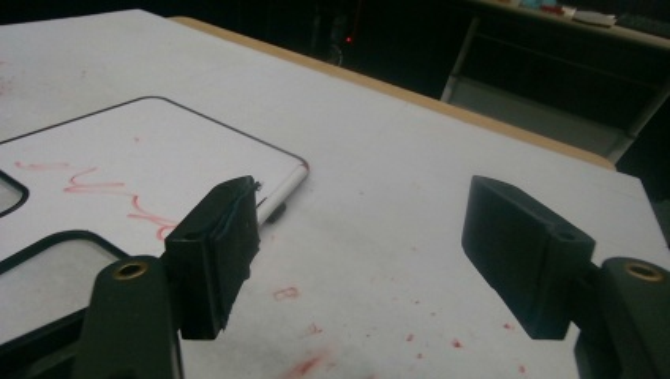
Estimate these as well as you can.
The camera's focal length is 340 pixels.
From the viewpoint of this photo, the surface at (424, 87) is 178 centimeters away.
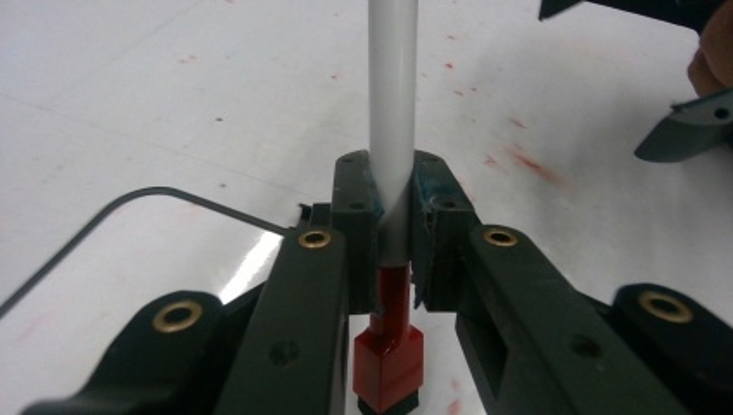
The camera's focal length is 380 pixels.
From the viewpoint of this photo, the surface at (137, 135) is 17 centimeters away.
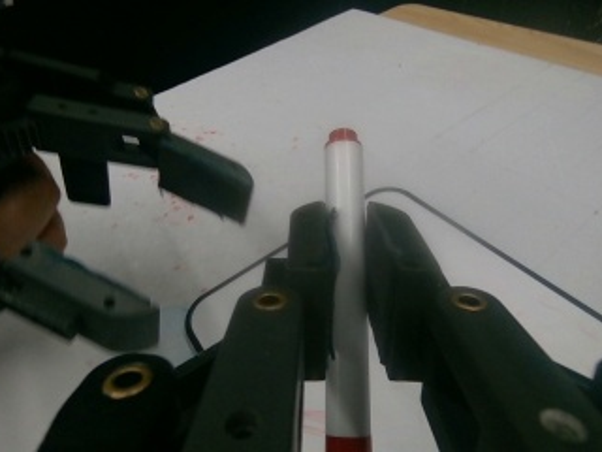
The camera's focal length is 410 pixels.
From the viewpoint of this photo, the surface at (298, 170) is 31 centimeters away.
